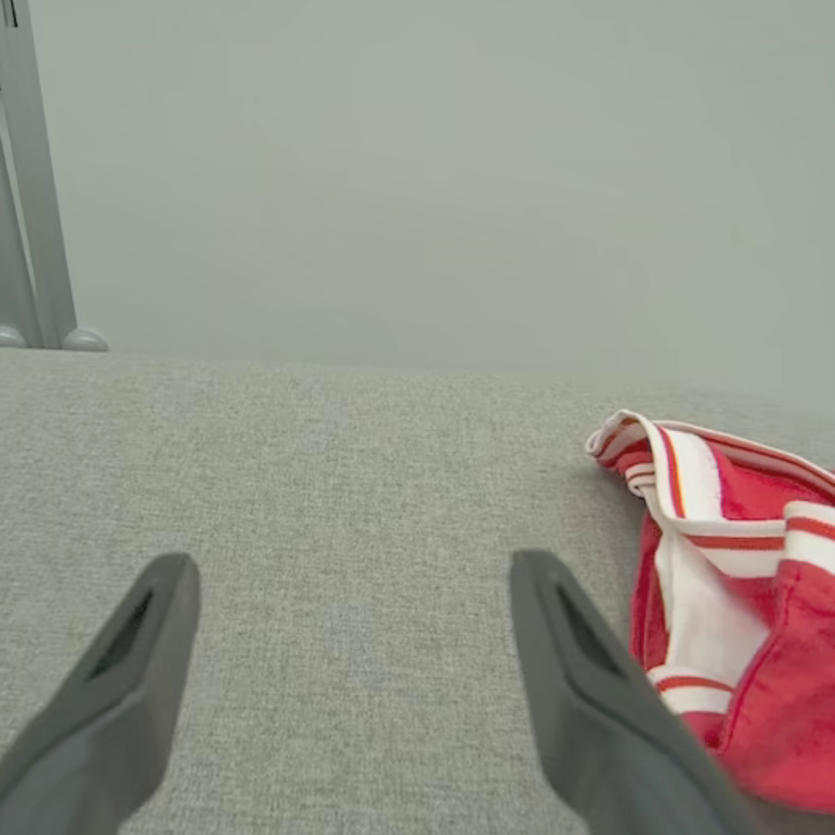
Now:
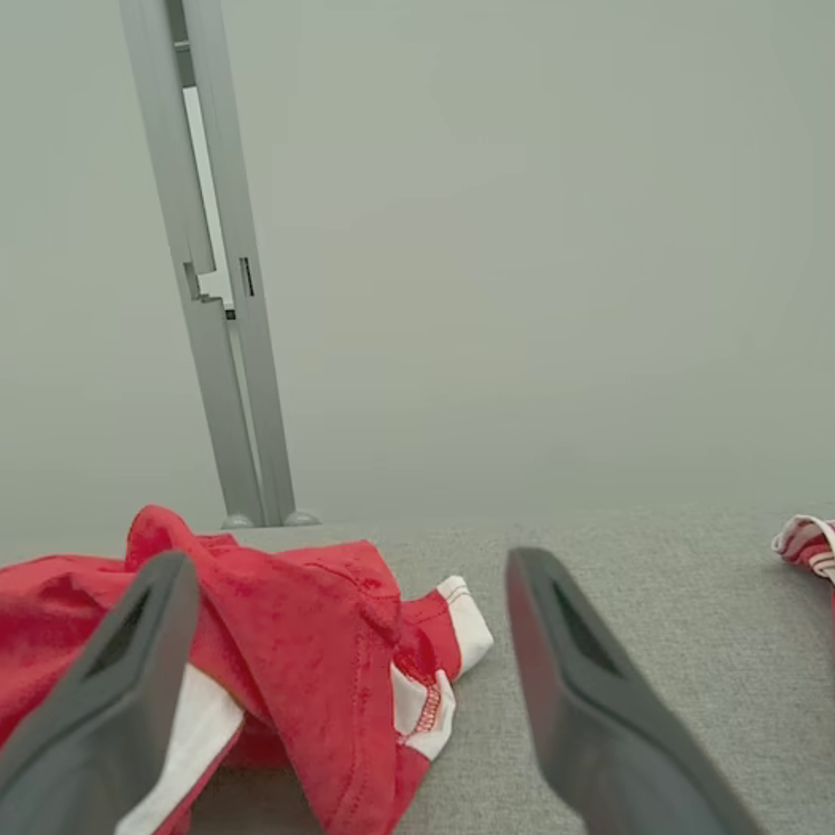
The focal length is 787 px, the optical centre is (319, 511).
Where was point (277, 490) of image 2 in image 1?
[55, 301]
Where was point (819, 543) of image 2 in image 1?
[642, 449]
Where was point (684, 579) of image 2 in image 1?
[471, 477]
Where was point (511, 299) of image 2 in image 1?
[353, 87]
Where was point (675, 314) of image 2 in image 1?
[545, 138]
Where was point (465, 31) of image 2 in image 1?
out of view
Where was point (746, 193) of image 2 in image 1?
out of view
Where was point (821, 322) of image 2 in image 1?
[705, 174]
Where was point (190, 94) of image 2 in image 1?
out of view
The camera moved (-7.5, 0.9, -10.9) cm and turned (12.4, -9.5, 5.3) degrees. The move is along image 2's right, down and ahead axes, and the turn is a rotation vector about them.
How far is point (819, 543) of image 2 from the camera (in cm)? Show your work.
Same point in image 1: (642, 449)
Lens distortion: small
Corrected for the turn = (642, 449) rotated by (-12.4, 9.5, -5.3) degrees = (809, 583)
Shift in y = 583 − 543 = 40 px
Pixels from centre = 583 − 511 = 72 px
Depth = (focal length × move down − pixels from centre × move ahead) ÷ shift = (787 × 0.9 − 72 × (-10.9)) ÷ 40 = (708.3 − (-784.8)) ÷ 40 = 1493.1 ÷ 40 = 37.3 cm
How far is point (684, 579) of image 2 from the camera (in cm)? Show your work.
Same point in image 1: (471, 477)
Lens distortion: small
Corrected for the turn = (471, 477) rotated by (-12.4, 9.5, -5.3) degrees = (619, 630)
Shift in x = 619 − 684 = -65 px
Pixels from centre = 619 − 319 = 300 px
Depth = (focal length × move right − pixels from centre × move ahead) ÷ shift = (787 × (-7.5) − 300 × (-10.9)) ÷ (-65) = (-5902.5 − (-3270)) ÷ (-65) = -2632.5 ÷ (-65) = 40.5 cm
